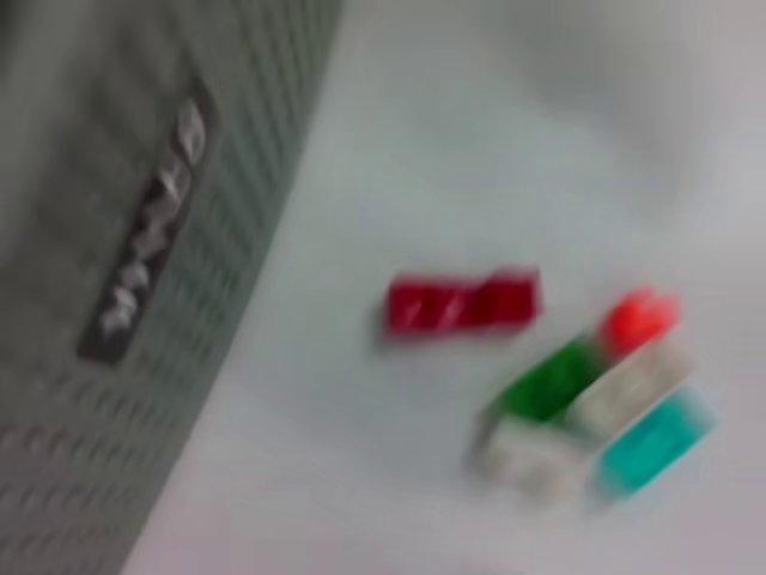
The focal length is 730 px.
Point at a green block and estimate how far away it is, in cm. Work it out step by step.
Pixel: (546, 389)
Opposite edges: (515, 415), (598, 353)
Size in pixels = sqrt((598 - 515)**2 + (415 - 353)**2) = 104 px
True size ~ 3.6 cm
Distance = focal length * true size / size in pixels = 730 * 3.6 / 104 = 25.3 cm
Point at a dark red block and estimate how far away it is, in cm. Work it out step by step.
Pixel: (426, 304)
Opposite edges: (386, 306), (540, 298)
Size in pixels = sqrt((540 - 386)**2 + (306 - 298)**2) = 154 px
True size ~ 5.4 cm
Distance = focal length * true size / size in pixels = 730 * 5.4 / 154 = 25.6 cm
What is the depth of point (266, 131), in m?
0.20
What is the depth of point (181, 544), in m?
0.23
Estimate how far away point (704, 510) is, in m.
0.24
